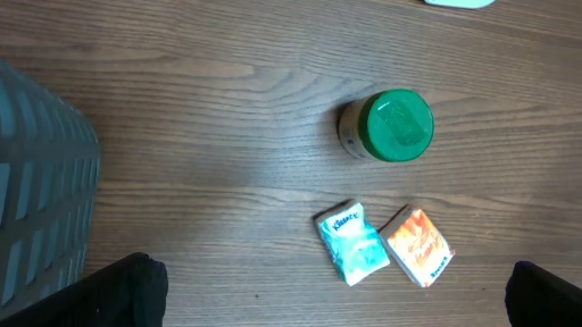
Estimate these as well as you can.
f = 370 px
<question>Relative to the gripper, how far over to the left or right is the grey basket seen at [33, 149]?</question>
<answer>For the grey basket: 139 mm left.</answer>
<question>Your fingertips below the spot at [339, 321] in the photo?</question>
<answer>No.</answer>
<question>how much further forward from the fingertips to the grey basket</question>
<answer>Roughly 82 mm.</answer>
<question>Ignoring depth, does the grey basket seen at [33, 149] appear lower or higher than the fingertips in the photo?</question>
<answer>In the photo, the grey basket seen at [33, 149] appears higher than the fingertips.</answer>
